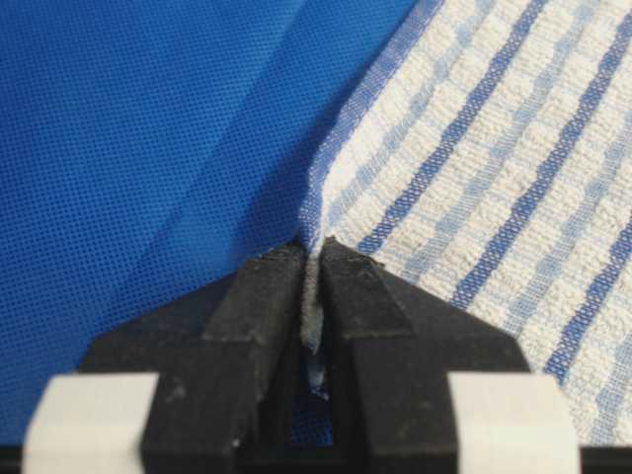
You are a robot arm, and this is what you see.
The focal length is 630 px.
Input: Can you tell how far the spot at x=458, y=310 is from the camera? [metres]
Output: 0.105
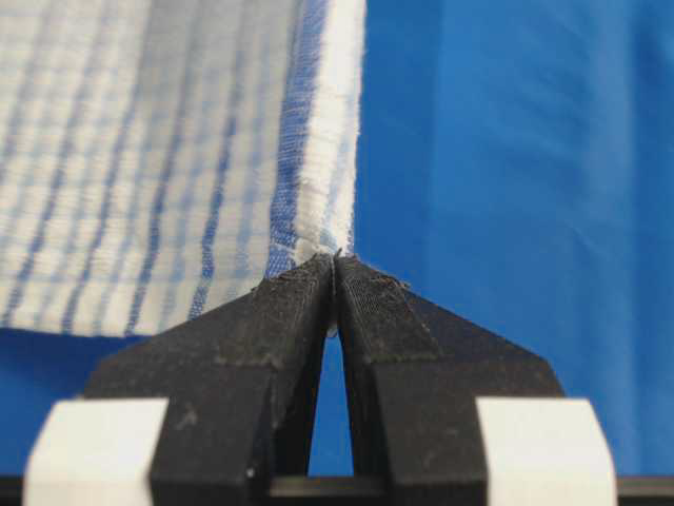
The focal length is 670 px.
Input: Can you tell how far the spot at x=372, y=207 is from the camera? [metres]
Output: 0.260
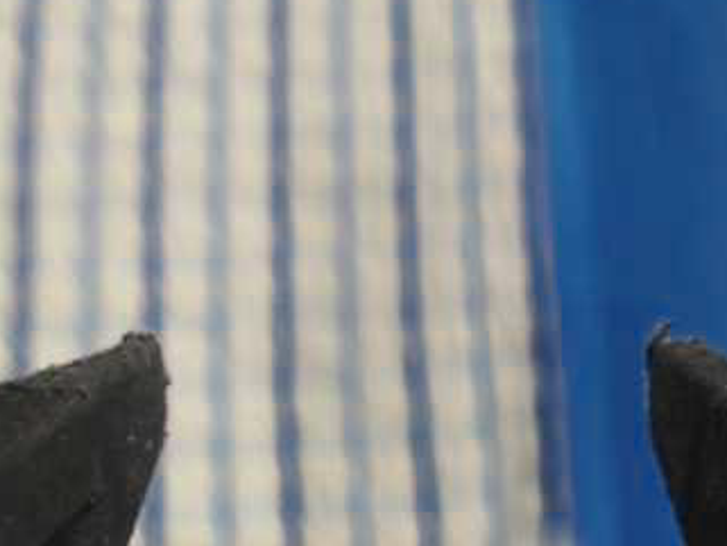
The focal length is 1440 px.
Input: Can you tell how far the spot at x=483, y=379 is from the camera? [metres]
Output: 0.299
